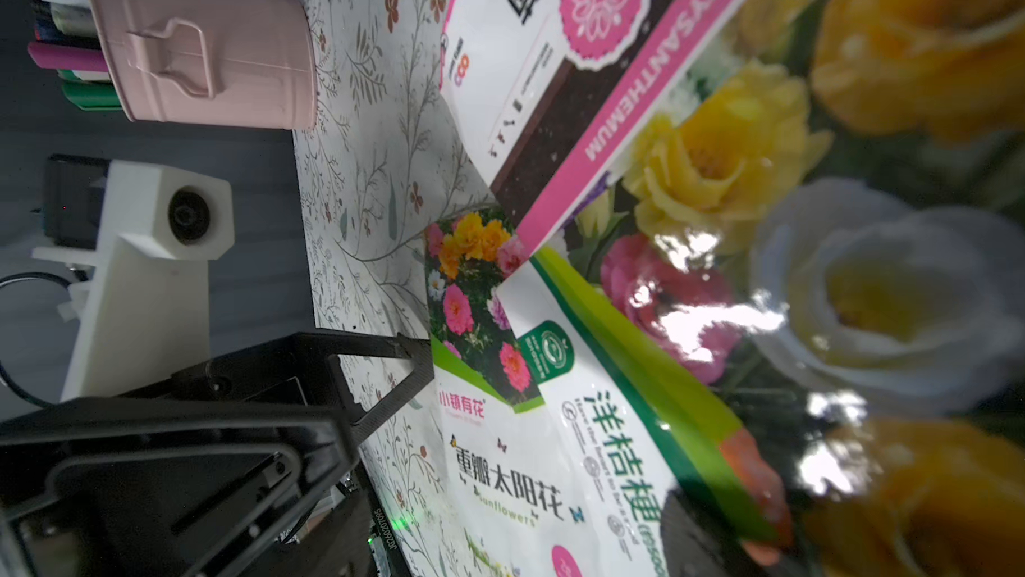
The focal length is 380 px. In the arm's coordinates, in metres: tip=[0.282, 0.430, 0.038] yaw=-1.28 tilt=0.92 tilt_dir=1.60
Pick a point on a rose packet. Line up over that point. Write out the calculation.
Rose packet: at (845, 273)
Where the gripper would land: (590, 472)
Offset right in the image ≈ 0.048 m
Offset up in the image ≈ 0.063 m
Image right, in the arm's axes = (cos(yaw), sin(yaw)) = (cos(-1.28), sin(-1.28)) = (0.287, -0.958)
Image up, in the arm's axes = (-sin(yaw), cos(yaw)) = (0.958, 0.287)
Move = offset right * image right + offset up * image up = 0.048 * (0.287, -0.958) + 0.063 * (0.958, 0.287) = (0.074, -0.028) m
Goal = tip + move = (0.282, 0.430) + (0.074, -0.028) = (0.356, 0.402) m
Distance to move = sqrt(0.074^2 + (-0.028)^2) = 0.079 m
Lined up already (within 0.02 m)? 0.079 >= 0.02, so no
